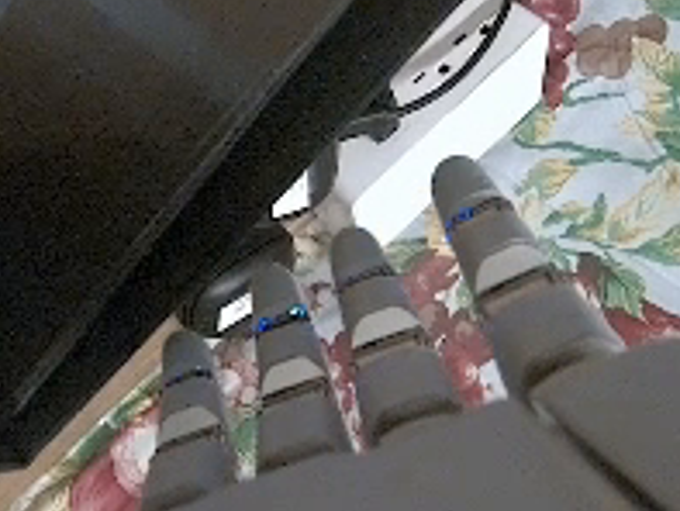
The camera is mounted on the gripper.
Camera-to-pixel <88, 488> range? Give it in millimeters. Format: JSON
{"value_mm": 437}
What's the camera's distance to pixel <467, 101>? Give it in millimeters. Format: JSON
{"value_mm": 429}
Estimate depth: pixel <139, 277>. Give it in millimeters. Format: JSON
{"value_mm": 182}
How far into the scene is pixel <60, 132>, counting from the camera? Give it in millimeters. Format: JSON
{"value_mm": 190}
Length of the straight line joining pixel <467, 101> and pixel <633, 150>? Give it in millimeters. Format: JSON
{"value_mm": 115}
